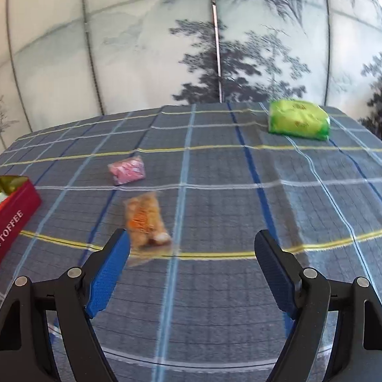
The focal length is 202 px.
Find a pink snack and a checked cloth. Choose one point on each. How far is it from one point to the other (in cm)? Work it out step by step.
Pink snack: at (126, 170), depth ≈ 28.7 cm
Checked cloth: at (223, 284), depth ≈ 16.4 cm
Offset across the image ≈ 16.3 cm
Depth offset = 28.7 − 16.4 = 12.3 cm
Distance = √(offset across the image² + depth offset²) = √(16.3² + 12.3²) = 20.4 cm
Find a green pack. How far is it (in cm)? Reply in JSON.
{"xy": [299, 119], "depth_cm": 35.6}
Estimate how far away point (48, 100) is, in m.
0.734
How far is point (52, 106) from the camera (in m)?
0.755
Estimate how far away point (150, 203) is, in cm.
23.2
